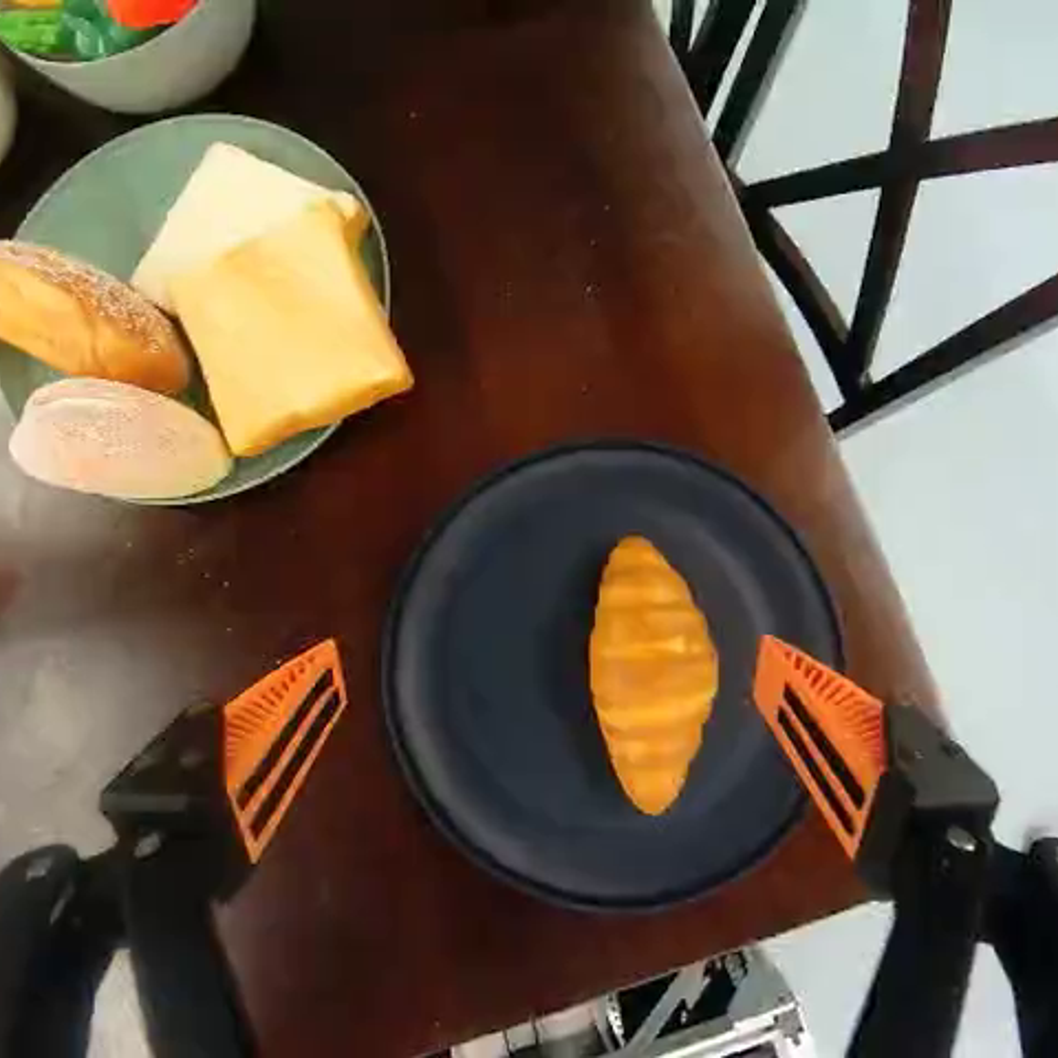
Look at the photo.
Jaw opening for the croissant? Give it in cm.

roughly 6.7 centimeters

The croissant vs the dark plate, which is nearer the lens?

the croissant

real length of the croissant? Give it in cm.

roughly 14.2 centimeters

